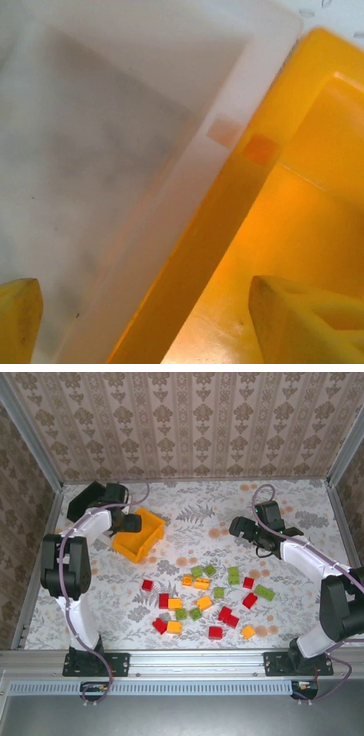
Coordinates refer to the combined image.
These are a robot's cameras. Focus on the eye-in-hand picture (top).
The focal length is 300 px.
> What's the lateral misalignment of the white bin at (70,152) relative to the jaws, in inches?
1.5 inches to the left, more or less.
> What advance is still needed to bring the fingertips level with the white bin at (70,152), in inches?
Approximately 2.9 inches.
